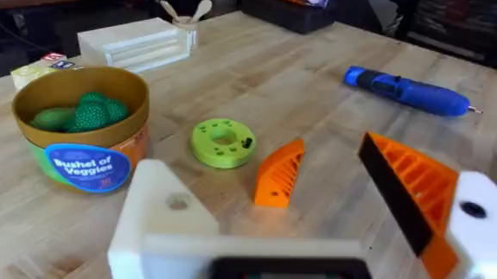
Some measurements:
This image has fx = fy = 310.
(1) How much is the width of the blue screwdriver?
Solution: roughly 4.4 cm
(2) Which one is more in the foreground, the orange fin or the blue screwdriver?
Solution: the orange fin
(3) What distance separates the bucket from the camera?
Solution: roughly 30.1 cm
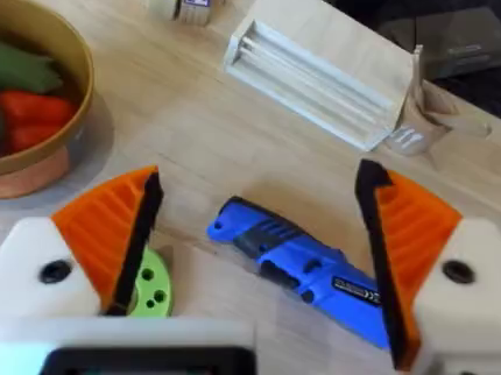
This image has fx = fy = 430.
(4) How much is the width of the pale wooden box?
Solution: roughly 11.8 cm
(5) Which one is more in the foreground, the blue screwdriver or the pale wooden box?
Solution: the blue screwdriver
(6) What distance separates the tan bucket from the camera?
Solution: roughly 27.4 cm
